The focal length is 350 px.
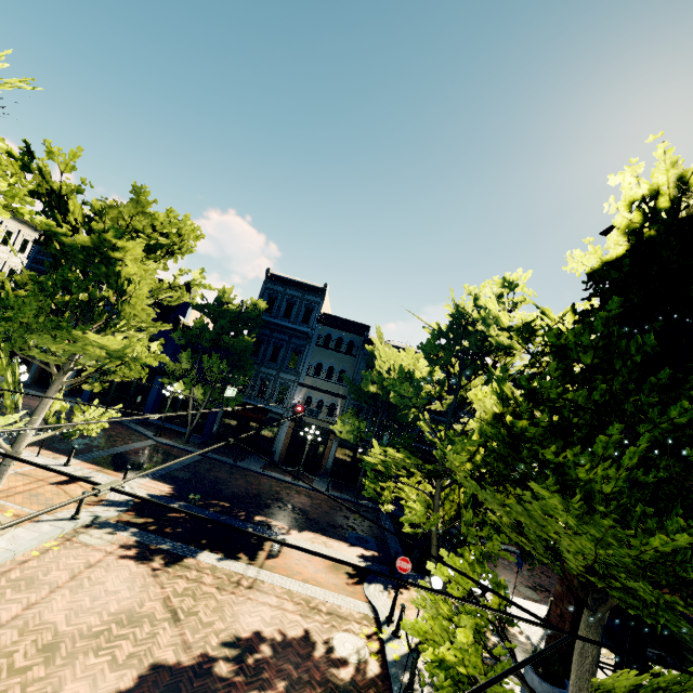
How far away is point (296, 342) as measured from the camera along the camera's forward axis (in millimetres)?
28453

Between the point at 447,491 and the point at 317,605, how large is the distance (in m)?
5.40

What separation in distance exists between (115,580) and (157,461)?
1070 cm

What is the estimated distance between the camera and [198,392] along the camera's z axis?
890 inches

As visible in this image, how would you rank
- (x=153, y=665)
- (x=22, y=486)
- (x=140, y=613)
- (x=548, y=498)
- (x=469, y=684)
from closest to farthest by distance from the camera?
(x=548, y=498) → (x=469, y=684) → (x=153, y=665) → (x=140, y=613) → (x=22, y=486)

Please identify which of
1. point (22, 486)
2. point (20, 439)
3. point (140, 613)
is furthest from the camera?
point (22, 486)

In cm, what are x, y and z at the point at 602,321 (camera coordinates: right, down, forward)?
(267, -27, 361)

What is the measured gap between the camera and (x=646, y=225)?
5105mm

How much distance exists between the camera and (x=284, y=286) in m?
28.8

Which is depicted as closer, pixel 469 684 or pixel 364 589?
pixel 469 684

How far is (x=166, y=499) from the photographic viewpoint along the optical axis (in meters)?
14.6

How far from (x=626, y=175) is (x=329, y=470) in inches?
995

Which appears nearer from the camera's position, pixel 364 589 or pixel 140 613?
pixel 140 613

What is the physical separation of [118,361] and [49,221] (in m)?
3.79

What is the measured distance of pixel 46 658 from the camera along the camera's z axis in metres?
6.49

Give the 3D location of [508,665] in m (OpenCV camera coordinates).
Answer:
(2.10, 4.15, 4.50)

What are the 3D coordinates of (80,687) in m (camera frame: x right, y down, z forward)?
(-4.73, 6.07, 6.17)

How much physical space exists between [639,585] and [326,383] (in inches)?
980

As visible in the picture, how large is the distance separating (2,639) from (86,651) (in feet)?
4.89

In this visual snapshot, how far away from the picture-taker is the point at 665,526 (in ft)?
11.7

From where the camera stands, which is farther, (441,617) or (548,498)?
(441,617)

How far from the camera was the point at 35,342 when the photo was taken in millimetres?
8258

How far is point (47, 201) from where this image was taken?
8.07 meters
